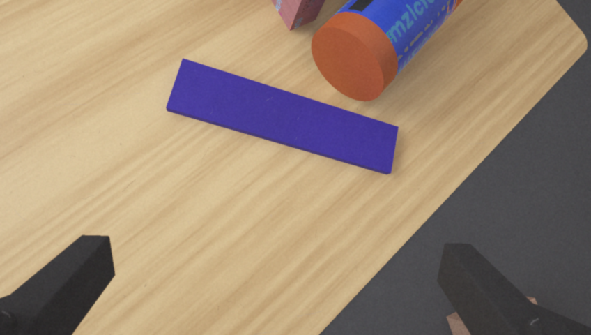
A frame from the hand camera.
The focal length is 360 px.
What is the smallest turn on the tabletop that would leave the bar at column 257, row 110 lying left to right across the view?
about 13 degrees
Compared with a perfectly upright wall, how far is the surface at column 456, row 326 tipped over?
about 0 degrees
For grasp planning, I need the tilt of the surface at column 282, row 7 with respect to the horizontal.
about 90 degrees
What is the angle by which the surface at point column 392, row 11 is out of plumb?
about 87 degrees
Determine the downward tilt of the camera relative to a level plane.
about 72 degrees
